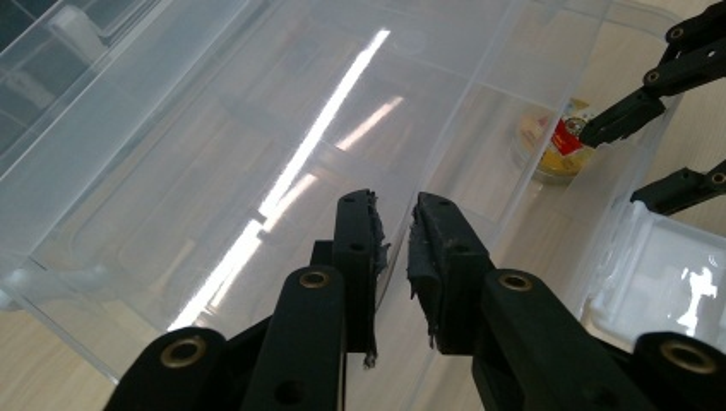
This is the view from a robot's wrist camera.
Could you estimate how far the small round container at pixel (552, 146) is from the camera in cm? -> The camera is separated from the small round container at pixel (552, 146) by 29.6cm.
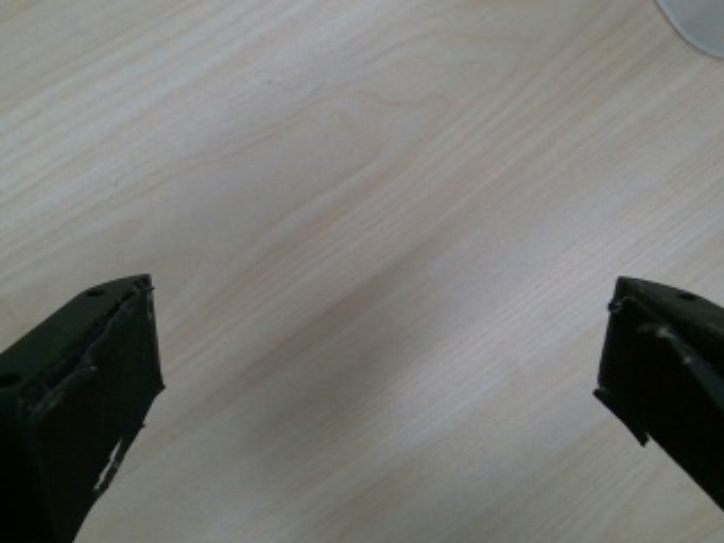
Could you estimate how far the point at (634, 288) is from the camera in cm? -> The camera is separated from the point at (634, 288) by 8.7cm.
